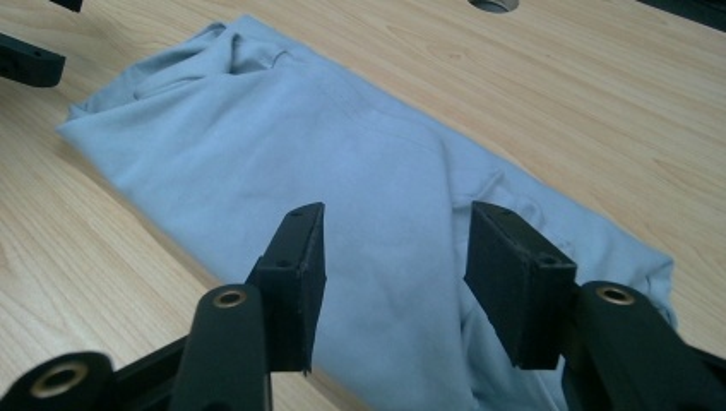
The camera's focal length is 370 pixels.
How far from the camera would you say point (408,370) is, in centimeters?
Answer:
about 16.0 centimeters
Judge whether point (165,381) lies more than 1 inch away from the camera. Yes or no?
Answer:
yes
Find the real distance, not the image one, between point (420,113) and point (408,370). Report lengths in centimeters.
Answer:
about 16.0 centimeters
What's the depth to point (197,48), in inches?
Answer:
about 10.5 inches
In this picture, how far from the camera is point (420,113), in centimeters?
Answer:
about 24.8 centimeters
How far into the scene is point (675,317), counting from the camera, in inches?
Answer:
about 7.4 inches
